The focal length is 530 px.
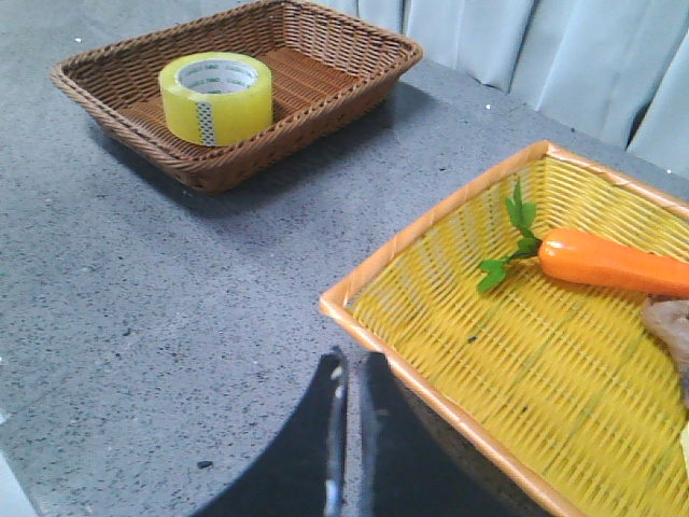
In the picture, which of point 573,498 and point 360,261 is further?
point 360,261

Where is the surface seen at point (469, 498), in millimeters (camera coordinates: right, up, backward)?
(15, -31, -65)

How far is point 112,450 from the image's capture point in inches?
12.60

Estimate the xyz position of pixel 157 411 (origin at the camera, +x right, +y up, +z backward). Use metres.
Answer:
(-0.122, -0.105, -0.340)

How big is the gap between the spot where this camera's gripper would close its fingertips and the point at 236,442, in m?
0.239

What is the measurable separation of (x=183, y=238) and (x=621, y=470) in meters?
0.365

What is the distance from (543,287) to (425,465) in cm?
38.4

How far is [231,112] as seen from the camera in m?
0.506

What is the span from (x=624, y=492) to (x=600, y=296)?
15.6 cm

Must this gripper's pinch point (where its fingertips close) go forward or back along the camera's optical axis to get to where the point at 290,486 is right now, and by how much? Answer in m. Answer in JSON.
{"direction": "back", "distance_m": 0.049}

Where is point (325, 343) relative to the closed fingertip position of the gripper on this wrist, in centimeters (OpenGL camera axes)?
(-1.7, -3.8, -26.8)

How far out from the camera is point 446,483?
0.068 meters

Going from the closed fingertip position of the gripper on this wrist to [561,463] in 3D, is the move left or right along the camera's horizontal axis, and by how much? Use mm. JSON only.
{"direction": "right", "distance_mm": 129}

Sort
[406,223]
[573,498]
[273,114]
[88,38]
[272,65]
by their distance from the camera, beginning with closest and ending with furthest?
1. [573,498]
2. [406,223]
3. [273,114]
4. [272,65]
5. [88,38]

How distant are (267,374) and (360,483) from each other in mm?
270

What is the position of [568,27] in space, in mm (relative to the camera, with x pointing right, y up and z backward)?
(232, 232, -561)

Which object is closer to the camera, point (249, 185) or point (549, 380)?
point (549, 380)

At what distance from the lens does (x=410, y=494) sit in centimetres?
6.5

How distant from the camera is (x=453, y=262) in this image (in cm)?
41.2

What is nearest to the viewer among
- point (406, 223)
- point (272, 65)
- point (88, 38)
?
point (406, 223)

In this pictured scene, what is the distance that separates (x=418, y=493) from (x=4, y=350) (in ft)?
1.280

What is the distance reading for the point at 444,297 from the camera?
40.4 cm

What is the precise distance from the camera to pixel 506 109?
651 millimetres

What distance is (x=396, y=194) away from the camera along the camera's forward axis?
51.7 cm

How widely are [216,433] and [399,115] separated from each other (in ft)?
1.398

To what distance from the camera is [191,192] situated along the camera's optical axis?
0.501 metres

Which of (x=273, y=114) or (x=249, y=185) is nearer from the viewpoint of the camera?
(x=249, y=185)
